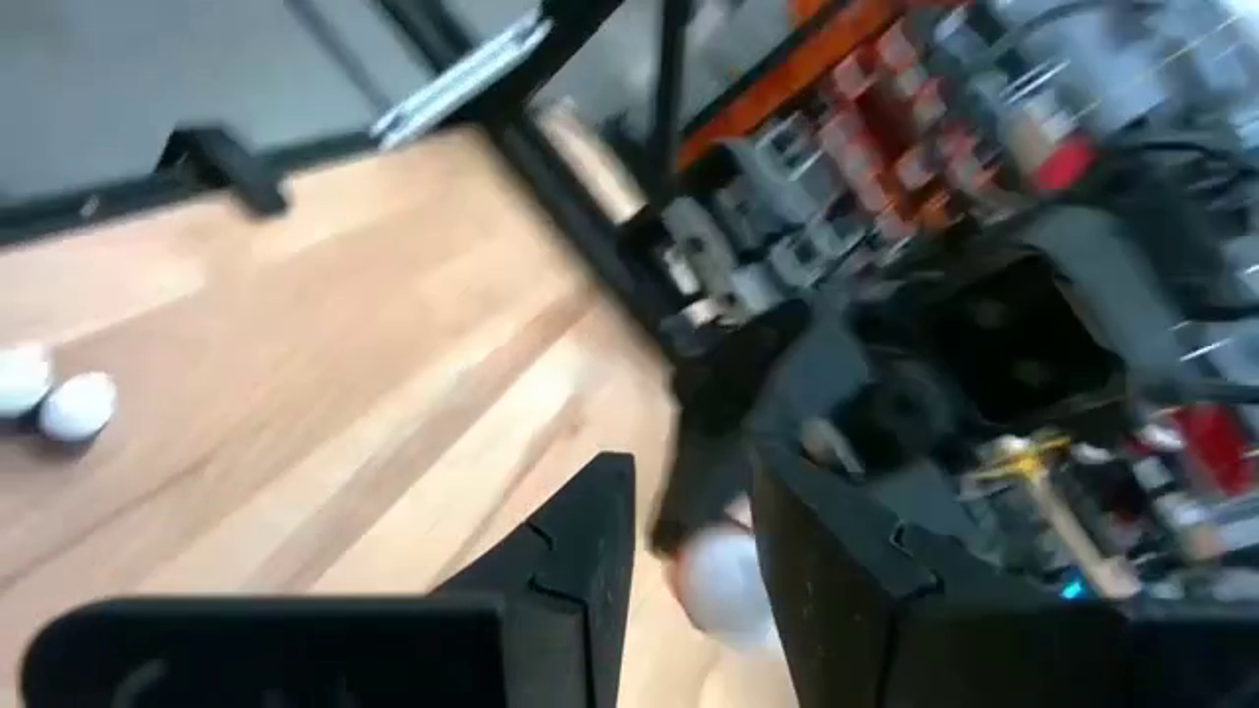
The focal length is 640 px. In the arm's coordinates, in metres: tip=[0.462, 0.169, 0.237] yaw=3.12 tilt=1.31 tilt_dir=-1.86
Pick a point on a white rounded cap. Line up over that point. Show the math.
White rounded cap: at (75, 412)
Where the gripper would land: below the image
Error right in the image ≈ -0.092 m
Error up in the image ≈ 0.080 m
Image right, in the arm's axes = (cos(yaw), sin(yaw)) = (cos(3.12), sin(3.12)) = (-1.000, 0.022)
Image up, in the arm's axes = (-sin(yaw), cos(yaw)) = (-0.022, -1.000)
Move = error right * image right + error up * image up = -0.092 * (-1.000, 0.022) + 0.080 * (-0.022, -1.000) = (0.090, -0.082) m
Goal = tip + move = (0.462, 0.169) + (0.090, -0.082) = (0.552, 0.087) m
Distance to move = sqrt(0.090^2 + (-0.082)^2) = 0.122 m
Lined up already (within 0.02 m)? 0.122 >= 0.02, so no
